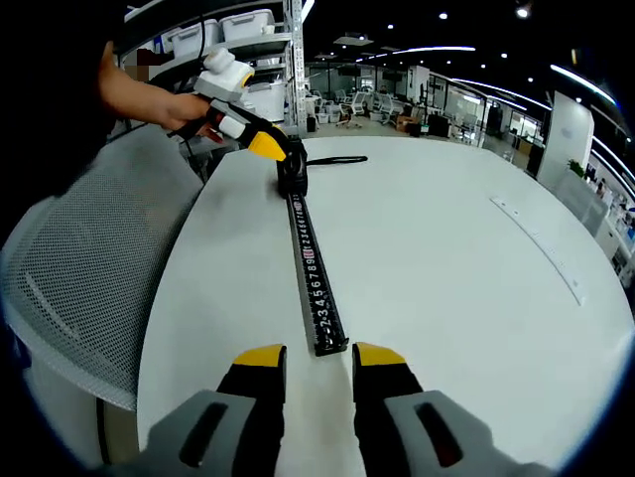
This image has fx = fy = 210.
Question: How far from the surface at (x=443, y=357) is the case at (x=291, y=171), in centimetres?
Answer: About 29.7 centimeters

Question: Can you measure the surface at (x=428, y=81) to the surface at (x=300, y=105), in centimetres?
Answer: About 601.5 centimeters

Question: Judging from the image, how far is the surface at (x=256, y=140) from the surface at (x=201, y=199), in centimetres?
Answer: About 18.9 centimeters

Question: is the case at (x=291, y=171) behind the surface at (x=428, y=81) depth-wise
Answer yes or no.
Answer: No

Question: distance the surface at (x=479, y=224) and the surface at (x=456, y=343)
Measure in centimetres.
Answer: About 22.2 centimeters

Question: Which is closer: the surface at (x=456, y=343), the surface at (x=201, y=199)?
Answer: The surface at (x=456, y=343)

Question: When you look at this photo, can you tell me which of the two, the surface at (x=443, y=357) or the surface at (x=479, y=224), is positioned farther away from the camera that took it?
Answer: The surface at (x=479, y=224)

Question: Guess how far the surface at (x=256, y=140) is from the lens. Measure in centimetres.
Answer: About 23.0 centimeters

